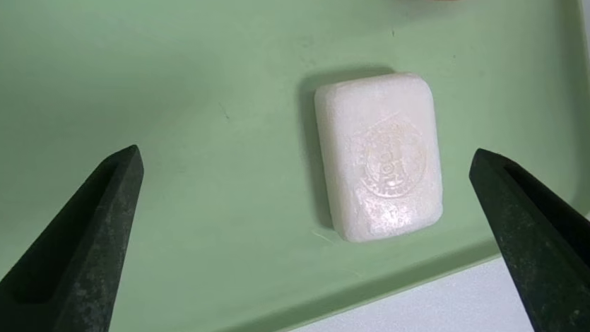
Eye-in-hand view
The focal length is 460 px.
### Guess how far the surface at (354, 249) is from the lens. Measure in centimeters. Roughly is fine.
27 cm.

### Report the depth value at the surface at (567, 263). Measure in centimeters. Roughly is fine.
9 cm.

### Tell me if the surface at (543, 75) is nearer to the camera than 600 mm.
Yep.

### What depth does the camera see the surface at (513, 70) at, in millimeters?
285 mm.

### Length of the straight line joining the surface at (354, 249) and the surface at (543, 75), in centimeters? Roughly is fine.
16 cm.

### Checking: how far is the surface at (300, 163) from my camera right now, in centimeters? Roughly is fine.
26 cm.

